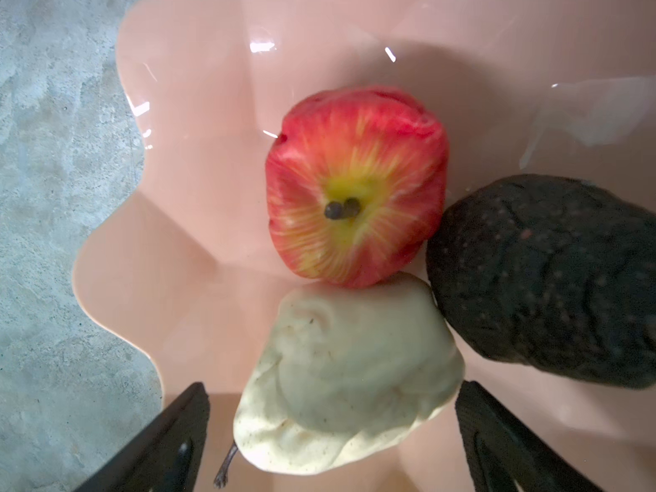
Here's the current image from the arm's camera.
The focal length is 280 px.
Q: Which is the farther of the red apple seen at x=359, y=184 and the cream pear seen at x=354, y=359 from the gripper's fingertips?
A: red apple
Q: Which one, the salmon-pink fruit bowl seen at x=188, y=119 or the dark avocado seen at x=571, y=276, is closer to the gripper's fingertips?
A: dark avocado
